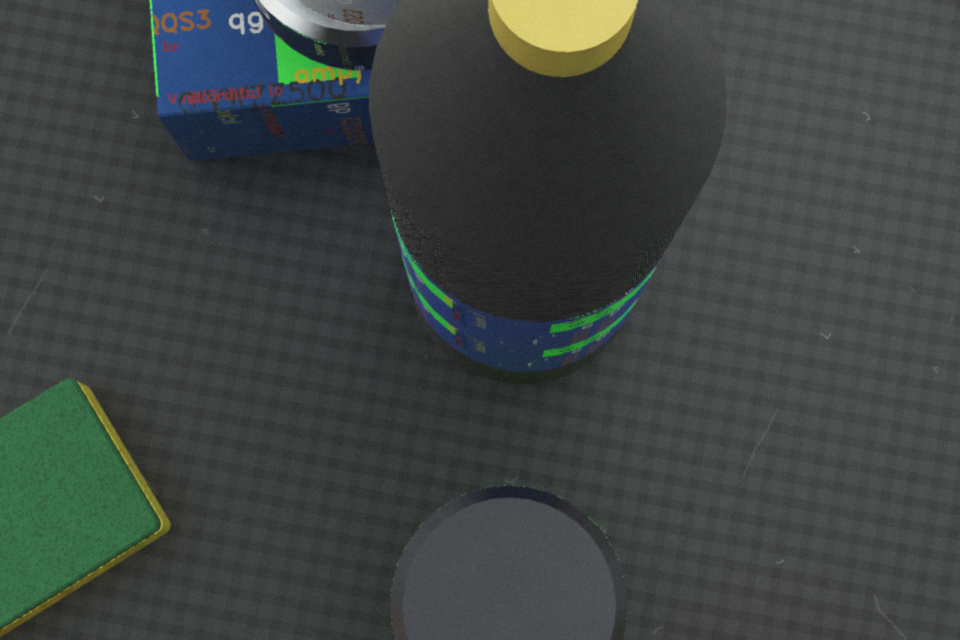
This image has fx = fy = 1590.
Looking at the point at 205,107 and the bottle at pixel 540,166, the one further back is the point at 205,107.
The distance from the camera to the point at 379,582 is 23.6 inches.
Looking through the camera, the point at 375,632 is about 23.5 inches away.
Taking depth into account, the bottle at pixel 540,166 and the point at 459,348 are 8.6 inches apart.
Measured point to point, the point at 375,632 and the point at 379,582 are 0.7 inches apart.
